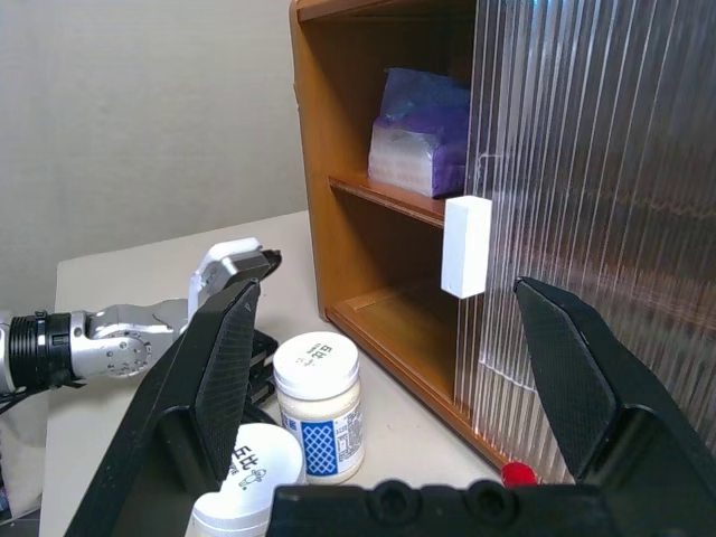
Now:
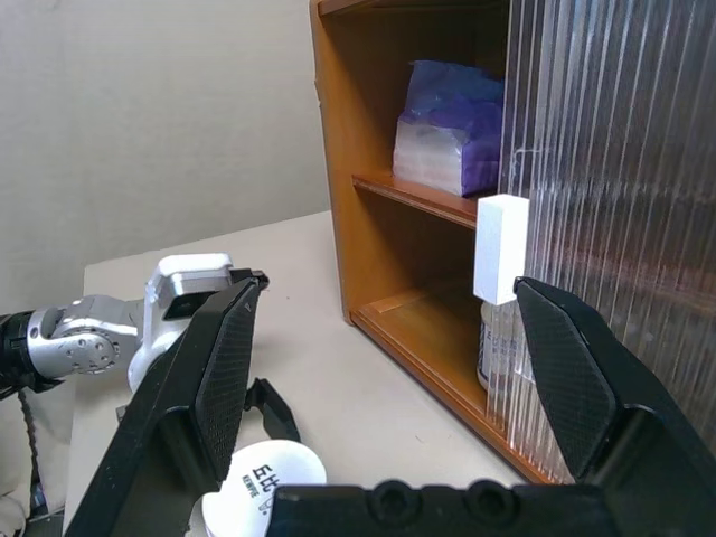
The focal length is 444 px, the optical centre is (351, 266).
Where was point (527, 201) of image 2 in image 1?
[490, 202]
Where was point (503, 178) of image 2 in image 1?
[469, 180]
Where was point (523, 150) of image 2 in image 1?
[486, 155]
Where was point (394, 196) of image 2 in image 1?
[369, 197]
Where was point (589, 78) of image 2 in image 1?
[543, 92]
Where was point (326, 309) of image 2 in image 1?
[301, 306]
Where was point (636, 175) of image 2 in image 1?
[583, 179]
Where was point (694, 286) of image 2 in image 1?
[632, 280]
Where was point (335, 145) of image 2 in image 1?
[312, 147]
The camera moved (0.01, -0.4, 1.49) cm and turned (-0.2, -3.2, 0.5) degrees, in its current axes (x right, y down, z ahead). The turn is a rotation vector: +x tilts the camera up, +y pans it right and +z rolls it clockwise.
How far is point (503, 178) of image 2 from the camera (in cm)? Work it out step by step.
Match in image 1: (469, 180)
Lens distortion: small
Without the rotation = (469, 180) rotated by (0.2, 3.2, -0.5) degrees = (495, 176)
Disparity in x = 495 - 503 = -8 px, too small to triangulate
Estimated depth: about 23.4 cm
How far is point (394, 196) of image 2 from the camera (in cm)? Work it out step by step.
Match in image 1: (369, 197)
Lens distortion: small
Without the rotation = (369, 197) rotated by (0.2, 3.2, -0.5) degrees = (393, 195)
Disparity in x = 393 - 394 = -1 px, too small to triangulate
Estimated depth: about 35.8 cm
